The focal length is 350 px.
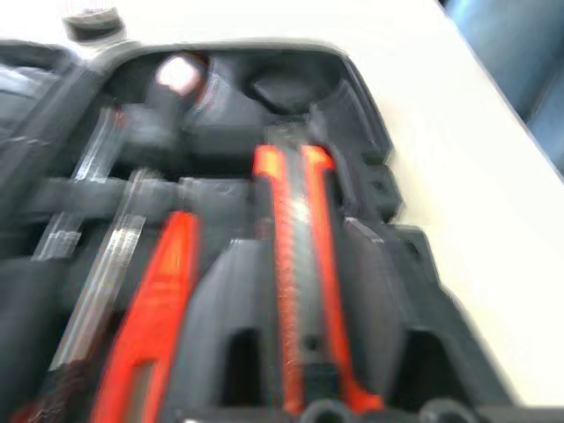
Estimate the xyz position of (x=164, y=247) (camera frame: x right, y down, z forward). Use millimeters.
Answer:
(-40, 12, 119)

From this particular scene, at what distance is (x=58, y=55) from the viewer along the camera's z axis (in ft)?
0.639

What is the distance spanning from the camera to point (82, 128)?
0.538ft

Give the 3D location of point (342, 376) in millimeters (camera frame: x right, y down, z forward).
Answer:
(13, 34, 72)

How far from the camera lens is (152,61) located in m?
0.198

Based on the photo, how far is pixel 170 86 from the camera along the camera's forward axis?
17.8 centimetres

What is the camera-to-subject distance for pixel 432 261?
0.303 ft

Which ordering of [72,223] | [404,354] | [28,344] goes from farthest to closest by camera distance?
[72,223]
[28,344]
[404,354]

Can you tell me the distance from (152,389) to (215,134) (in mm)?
107

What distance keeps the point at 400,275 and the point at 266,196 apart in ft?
0.168

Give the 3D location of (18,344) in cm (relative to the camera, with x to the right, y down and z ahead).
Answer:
(-7.3, 3.7, 9.6)

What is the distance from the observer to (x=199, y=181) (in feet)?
0.415

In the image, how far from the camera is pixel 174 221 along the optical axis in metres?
0.126

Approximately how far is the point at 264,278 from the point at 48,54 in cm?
20.3

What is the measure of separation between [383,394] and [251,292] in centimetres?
3.1

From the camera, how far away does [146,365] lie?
0.095 metres

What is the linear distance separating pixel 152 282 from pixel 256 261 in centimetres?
5.1

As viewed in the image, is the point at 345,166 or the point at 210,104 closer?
the point at 345,166

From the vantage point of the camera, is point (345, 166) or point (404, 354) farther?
point (345, 166)

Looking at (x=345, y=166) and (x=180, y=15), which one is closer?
(x=345, y=166)

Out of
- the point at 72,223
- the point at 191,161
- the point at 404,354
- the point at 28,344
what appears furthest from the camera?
the point at 191,161

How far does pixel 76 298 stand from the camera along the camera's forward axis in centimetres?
11.2

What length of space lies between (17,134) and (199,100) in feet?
0.270
